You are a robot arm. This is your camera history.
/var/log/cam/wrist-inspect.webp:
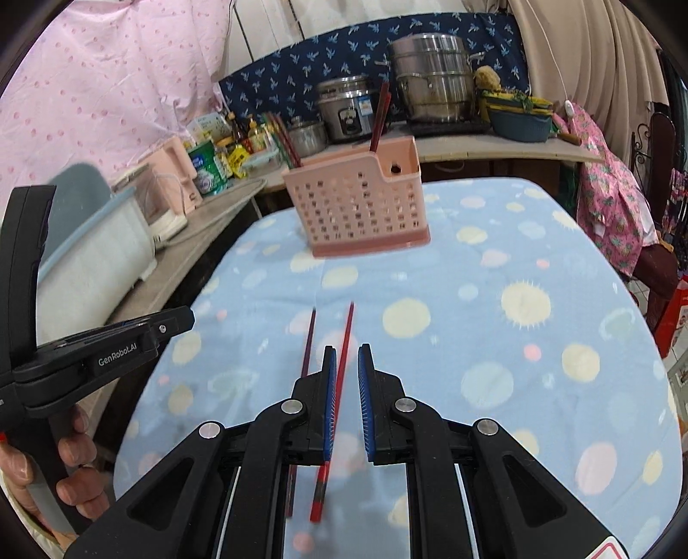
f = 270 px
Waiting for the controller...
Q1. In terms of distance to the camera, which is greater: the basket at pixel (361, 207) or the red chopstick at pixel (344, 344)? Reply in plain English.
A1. It would be the basket.

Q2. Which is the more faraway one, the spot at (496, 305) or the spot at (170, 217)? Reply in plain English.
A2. The spot at (170, 217).

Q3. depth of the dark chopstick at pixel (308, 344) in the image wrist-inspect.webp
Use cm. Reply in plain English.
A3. 29 cm or so.

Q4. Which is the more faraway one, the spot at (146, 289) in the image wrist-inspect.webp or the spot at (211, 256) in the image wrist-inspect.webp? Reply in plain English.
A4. The spot at (211, 256) in the image wrist-inspect.webp is more distant.

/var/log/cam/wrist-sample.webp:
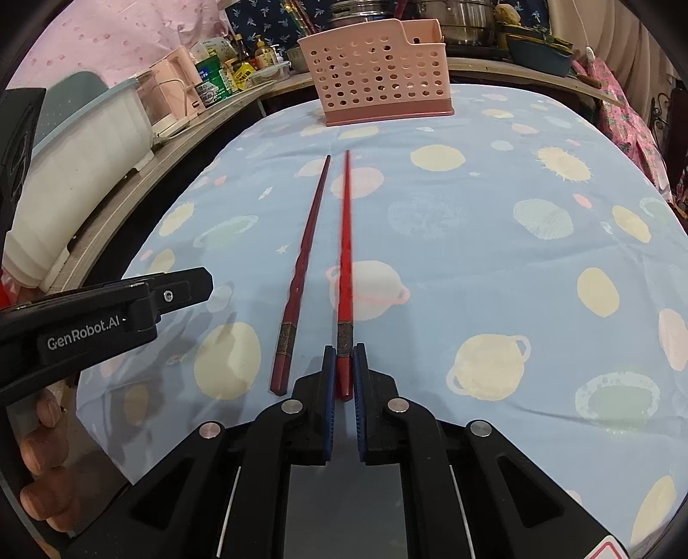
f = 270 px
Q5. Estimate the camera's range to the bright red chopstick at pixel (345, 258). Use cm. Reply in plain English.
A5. Depth: 17 cm.

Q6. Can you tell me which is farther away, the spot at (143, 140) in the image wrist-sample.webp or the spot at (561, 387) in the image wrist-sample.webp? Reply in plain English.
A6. Probably the spot at (143, 140) in the image wrist-sample.webp.

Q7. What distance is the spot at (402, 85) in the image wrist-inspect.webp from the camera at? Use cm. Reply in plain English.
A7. Looks like 68 cm.

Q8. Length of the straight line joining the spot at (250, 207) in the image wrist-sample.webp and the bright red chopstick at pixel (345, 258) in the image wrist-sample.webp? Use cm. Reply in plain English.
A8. They're about 14 cm apart.

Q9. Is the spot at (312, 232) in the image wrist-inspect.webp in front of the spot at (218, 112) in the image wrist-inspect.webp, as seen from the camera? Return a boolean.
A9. True

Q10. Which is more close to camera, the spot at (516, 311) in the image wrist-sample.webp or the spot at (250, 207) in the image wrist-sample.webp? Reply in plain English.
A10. The spot at (516, 311) in the image wrist-sample.webp is closer to the camera.

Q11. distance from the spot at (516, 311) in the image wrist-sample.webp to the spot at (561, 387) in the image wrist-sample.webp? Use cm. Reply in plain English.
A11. It's about 5 cm.

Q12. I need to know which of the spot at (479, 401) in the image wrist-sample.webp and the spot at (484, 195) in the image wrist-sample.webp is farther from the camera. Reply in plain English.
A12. I'd go with the spot at (484, 195) in the image wrist-sample.webp.

